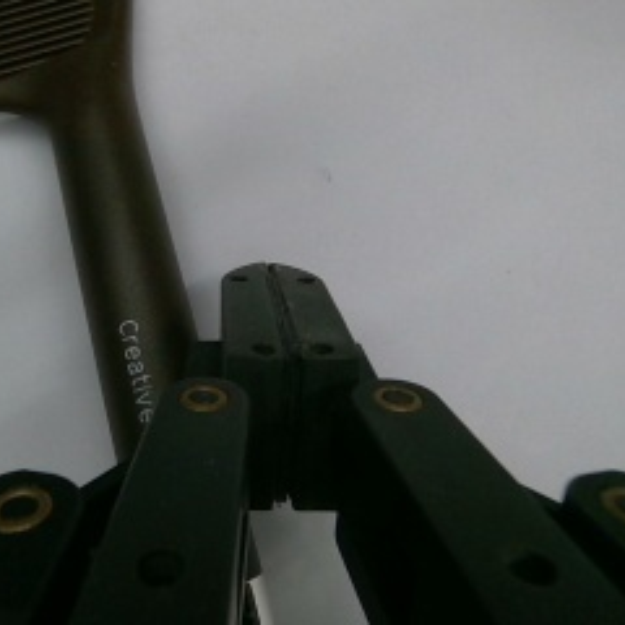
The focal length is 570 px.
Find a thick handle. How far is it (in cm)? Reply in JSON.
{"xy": [131, 279], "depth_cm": 9.3}
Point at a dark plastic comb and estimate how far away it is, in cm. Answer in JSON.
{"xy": [27, 58], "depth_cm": 12.0}
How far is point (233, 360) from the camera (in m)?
0.077
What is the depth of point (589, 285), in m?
0.119
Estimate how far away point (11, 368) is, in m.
0.110
